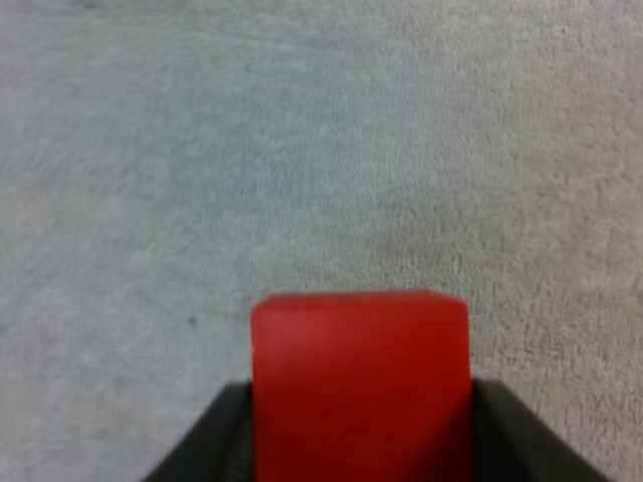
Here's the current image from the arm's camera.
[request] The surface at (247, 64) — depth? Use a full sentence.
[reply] The camera sees the surface at (247, 64) at a depth of 24.8 centimeters.
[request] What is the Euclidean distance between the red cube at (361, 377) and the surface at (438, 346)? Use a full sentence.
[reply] The distance of the red cube at (361, 377) from the surface at (438, 346) is about 1.5 centimeters.
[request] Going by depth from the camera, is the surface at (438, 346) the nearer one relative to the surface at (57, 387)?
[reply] Yes.
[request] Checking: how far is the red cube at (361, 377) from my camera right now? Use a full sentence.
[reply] The estimated depth of the red cube at (361, 377) from the camera is 10.9 centimeters.
